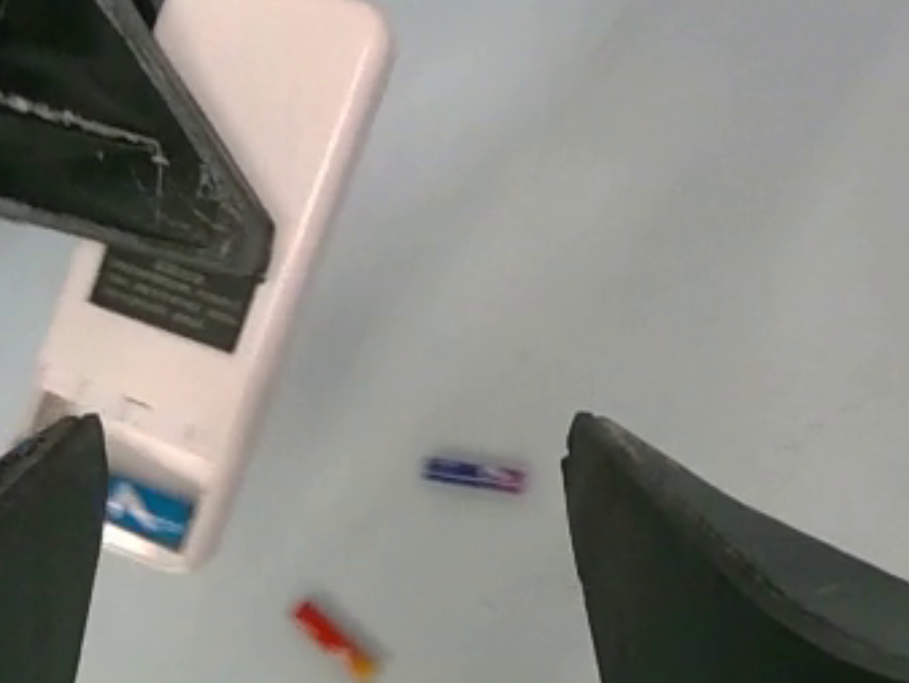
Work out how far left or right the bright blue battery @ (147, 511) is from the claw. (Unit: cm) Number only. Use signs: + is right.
-4.1

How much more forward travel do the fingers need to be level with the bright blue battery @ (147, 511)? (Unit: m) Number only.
0.033

